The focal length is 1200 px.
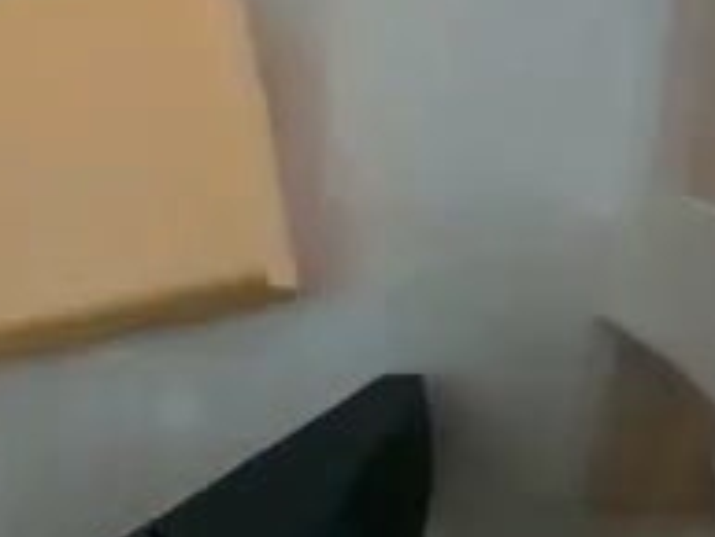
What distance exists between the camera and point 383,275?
112 mm

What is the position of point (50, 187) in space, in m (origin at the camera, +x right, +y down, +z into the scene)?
(-0.024, -0.007, 0.103)

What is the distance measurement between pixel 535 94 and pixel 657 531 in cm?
4.2

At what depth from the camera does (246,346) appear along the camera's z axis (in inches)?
4.49

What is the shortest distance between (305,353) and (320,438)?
0.067ft

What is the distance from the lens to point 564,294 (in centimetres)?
10.9

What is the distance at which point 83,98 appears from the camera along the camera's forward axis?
0.338ft

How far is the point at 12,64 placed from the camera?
0.343 ft

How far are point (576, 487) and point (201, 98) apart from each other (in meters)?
0.047

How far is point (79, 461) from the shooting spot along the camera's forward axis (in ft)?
0.382

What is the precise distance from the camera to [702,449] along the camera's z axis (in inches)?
4.15

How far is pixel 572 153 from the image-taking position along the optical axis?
11.0cm

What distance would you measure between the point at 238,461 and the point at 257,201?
1.06 inches

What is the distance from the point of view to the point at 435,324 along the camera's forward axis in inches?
4.37

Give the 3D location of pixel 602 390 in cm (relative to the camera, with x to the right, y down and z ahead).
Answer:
(2.2, 1.1, 10.8)

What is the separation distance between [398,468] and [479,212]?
0.089ft

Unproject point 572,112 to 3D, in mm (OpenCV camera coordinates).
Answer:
(20, -14, 110)
